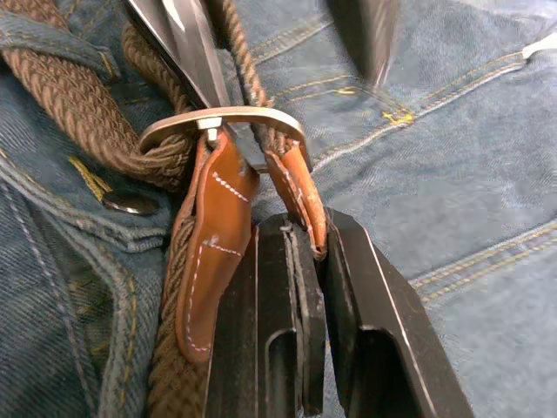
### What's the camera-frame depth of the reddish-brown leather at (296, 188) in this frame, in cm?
7.9

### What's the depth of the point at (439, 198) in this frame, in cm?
15.6

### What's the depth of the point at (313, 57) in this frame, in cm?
18.6

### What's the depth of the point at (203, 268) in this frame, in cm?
8.1

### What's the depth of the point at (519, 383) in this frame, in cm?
12.5

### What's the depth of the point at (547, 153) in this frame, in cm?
19.4

